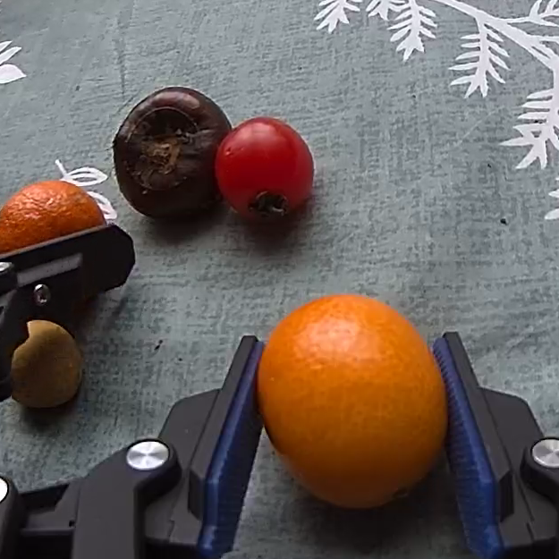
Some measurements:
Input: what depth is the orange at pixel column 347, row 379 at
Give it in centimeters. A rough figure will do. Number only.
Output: 9
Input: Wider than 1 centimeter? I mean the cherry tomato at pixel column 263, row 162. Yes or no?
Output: yes
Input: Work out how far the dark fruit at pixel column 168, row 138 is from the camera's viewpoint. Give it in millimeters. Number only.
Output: 166
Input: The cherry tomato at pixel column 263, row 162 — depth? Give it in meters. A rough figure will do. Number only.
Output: 0.15
